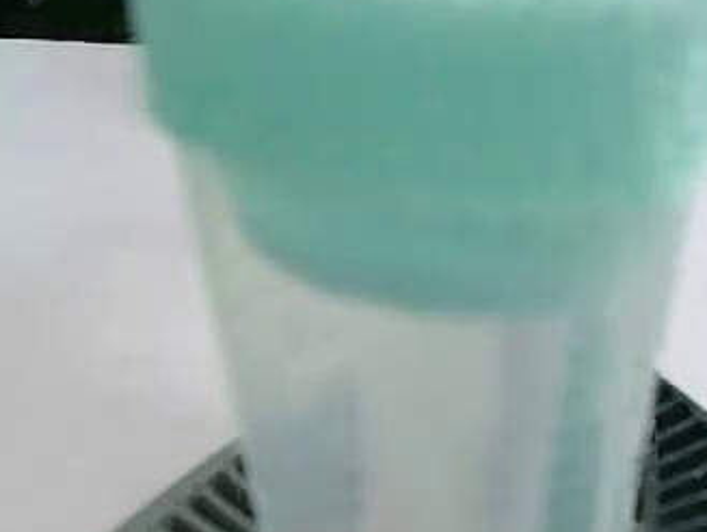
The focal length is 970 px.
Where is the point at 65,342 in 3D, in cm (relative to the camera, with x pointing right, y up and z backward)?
(-8.5, -2.2, -29.7)

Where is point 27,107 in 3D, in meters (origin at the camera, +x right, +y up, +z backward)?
(-0.123, 0.060, -0.376)

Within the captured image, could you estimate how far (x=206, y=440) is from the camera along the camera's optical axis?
272 millimetres

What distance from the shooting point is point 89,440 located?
273 millimetres

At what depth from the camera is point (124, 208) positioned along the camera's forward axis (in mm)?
337

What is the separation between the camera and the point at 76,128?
367 millimetres

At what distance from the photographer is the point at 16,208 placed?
337 millimetres

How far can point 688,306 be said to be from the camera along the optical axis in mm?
308

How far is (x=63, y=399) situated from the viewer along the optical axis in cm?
28.3

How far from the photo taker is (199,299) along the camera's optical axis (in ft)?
1.009

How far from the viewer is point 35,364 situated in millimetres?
291
